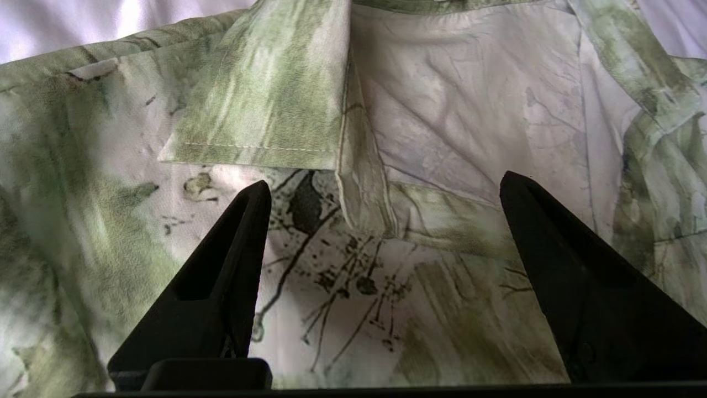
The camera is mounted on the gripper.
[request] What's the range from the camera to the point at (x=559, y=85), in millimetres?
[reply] Its depth is about 225 millimetres.
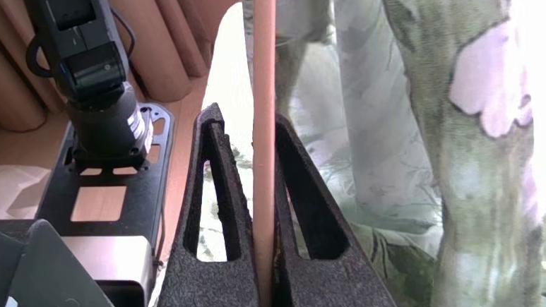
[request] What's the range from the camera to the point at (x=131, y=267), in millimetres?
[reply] Its depth is about 459 millimetres.
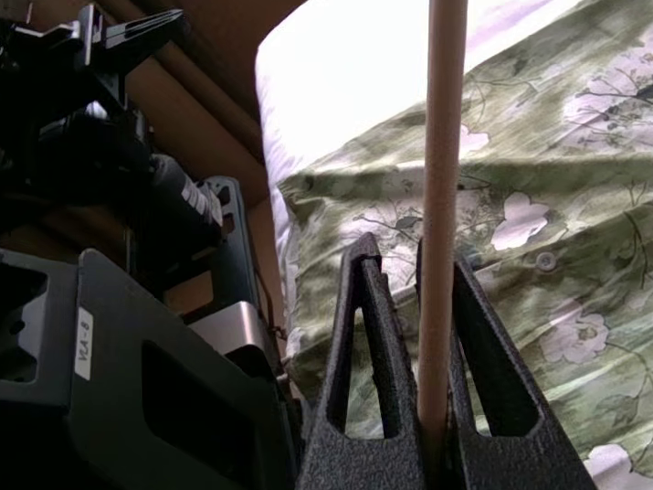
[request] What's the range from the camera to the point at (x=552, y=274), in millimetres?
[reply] Its depth is about 374 millimetres.
